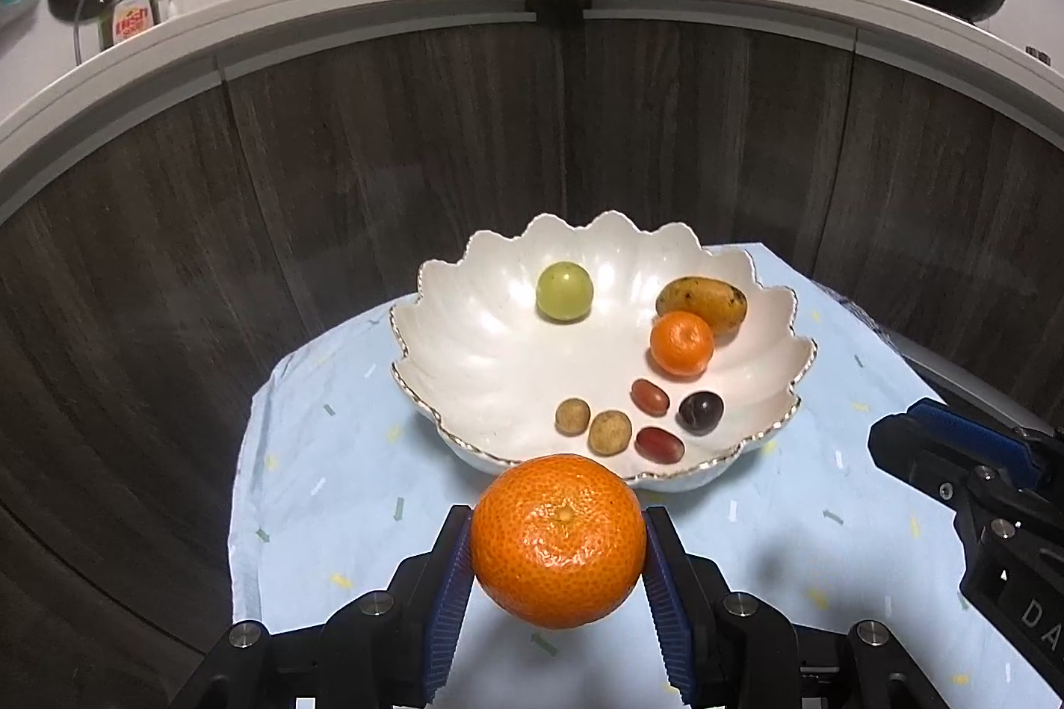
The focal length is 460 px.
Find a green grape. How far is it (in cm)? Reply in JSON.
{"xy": [563, 291], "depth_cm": 35.3}
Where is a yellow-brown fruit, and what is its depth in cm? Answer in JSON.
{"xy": [701, 302], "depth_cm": 31.5}
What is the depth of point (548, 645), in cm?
20.6
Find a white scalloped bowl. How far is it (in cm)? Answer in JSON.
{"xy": [459, 349], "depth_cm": 33.6}
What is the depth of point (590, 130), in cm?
55.7
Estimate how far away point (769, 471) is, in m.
0.274
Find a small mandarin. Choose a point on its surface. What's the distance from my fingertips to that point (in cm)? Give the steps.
Where the fingertips would meet: at (556, 520), depth ≈ 13.1 cm
Small mandarin: at (681, 344), depth ≈ 30.7 cm
Ahead = object depth - fingertip depth = 30.7 - 13.1 = 17.6 cm
Right of the fingertips ≈ 8.5 cm
Down from the fingertips ≈ -7.4 cm
Distance = √(ahead² + right² + down²) = √(17.6² + 8.5² + (-7.4)²) = 20.9 cm
